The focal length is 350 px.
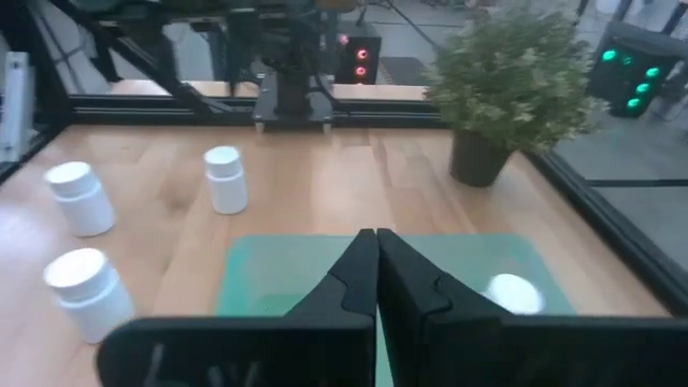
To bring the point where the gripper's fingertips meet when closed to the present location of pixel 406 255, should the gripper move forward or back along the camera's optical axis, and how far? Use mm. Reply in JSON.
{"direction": "back", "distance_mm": 23}

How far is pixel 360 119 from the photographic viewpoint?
1.922 feet

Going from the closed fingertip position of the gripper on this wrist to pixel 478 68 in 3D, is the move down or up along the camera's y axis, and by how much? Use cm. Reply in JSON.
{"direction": "up", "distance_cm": 15.0}

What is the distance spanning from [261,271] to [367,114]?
37.2 centimetres

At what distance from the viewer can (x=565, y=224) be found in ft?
1.394

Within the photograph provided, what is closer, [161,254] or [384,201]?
[161,254]

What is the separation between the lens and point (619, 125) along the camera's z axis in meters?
2.791

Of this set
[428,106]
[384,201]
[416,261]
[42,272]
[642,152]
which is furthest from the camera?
[642,152]

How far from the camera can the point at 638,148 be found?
2492mm

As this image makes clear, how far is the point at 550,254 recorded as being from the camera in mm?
383

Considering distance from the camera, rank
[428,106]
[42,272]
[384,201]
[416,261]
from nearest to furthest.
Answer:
[416,261] → [42,272] → [384,201] → [428,106]

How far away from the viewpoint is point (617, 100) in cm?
293.6

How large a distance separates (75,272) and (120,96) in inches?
17.23

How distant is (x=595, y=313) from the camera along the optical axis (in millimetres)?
325

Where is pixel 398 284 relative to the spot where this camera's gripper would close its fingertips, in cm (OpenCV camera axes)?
(0.2, 0.1, -3.1)

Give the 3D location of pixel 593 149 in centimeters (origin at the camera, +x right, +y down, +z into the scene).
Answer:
(175.6, -31.1, 244.0)

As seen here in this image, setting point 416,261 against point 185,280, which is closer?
point 416,261

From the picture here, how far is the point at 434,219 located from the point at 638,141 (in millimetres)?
3033

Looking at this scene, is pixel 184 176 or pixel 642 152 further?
pixel 642 152

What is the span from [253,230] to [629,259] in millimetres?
406

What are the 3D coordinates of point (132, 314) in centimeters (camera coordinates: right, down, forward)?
(-17.6, 10.0, 29.1)

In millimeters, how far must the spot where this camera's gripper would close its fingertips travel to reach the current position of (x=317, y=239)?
186

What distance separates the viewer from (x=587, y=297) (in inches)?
13.35

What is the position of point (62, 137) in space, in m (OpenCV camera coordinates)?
(-0.413, -0.084, 0.512)

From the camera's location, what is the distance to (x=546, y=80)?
1.094 feet

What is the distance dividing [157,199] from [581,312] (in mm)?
464

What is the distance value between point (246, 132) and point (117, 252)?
268mm
